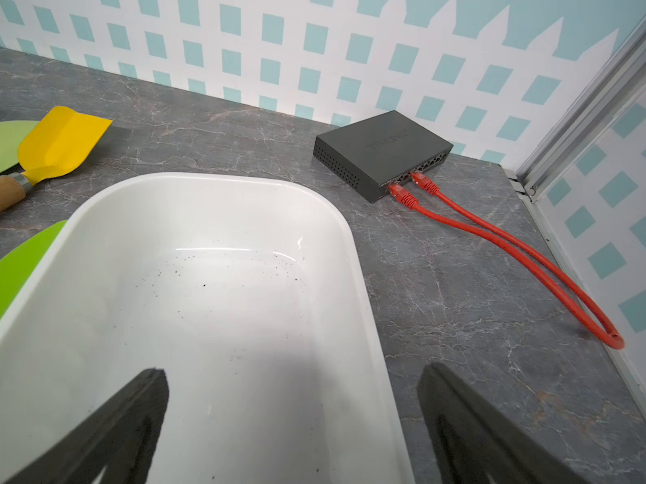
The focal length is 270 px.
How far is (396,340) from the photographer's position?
0.693ft

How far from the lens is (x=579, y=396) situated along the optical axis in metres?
0.221

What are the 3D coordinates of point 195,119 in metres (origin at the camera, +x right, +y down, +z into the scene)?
(-0.174, -0.156, 0.346)

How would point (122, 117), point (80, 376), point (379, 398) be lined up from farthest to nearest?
1. point (122, 117)
2. point (80, 376)
3. point (379, 398)

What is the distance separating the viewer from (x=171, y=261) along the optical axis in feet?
0.667

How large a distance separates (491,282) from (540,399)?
9.2cm

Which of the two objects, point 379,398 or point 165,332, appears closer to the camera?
point 379,398

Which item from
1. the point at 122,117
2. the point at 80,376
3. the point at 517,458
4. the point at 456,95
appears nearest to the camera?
the point at 517,458

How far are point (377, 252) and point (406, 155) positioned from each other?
142mm

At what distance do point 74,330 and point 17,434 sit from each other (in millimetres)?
46

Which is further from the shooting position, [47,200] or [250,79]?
[250,79]

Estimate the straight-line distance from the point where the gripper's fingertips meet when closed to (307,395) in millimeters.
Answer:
84

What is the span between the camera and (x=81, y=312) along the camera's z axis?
14.3 cm

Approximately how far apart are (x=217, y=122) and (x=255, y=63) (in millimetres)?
116

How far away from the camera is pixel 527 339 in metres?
0.243

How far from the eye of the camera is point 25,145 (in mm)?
234

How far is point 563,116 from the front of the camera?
1.347ft

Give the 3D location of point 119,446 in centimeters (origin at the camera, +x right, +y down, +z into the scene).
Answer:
(-5.4, 5.0, 6.7)

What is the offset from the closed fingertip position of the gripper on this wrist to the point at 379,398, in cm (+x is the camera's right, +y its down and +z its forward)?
(3.3, 1.3, 2.2)

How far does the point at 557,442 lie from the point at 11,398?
0.305 meters

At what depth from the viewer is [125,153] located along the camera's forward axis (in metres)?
0.277

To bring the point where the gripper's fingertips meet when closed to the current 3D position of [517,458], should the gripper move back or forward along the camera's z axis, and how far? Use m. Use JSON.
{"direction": "back", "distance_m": 0.029}

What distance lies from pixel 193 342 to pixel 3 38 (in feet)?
2.091

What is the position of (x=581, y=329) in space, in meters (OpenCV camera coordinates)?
(0.220, 0.070, 0.263)

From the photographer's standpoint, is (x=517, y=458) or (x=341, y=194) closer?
(x=517, y=458)

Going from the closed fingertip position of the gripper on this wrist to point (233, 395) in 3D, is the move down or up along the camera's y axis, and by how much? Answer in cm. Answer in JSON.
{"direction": "down", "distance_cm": 3.7}

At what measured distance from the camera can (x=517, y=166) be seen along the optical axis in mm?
468
